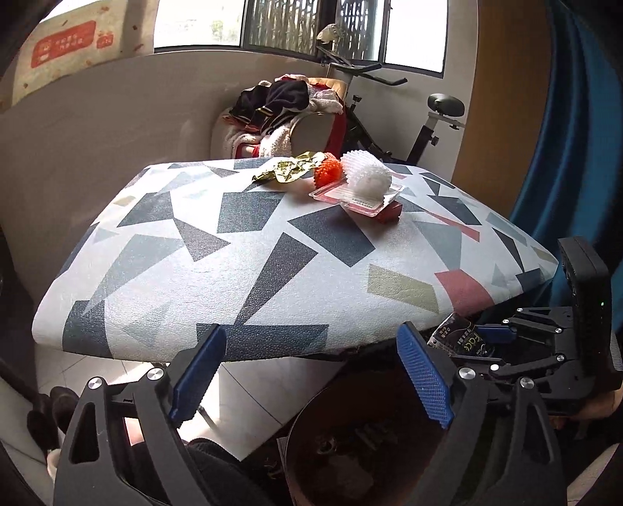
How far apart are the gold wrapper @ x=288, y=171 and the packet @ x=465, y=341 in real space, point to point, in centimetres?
Best guess: 37.9 centimetres.
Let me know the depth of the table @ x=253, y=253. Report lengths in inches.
Around 11.1 inches.
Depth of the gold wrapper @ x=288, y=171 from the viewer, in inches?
Estimated at 16.3 inches.
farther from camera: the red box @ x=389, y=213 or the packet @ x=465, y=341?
It's the red box.
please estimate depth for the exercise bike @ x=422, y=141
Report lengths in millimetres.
The exercise bike @ x=422, y=141 sits about 1037 millimetres away.
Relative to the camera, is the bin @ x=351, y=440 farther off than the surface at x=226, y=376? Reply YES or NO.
NO
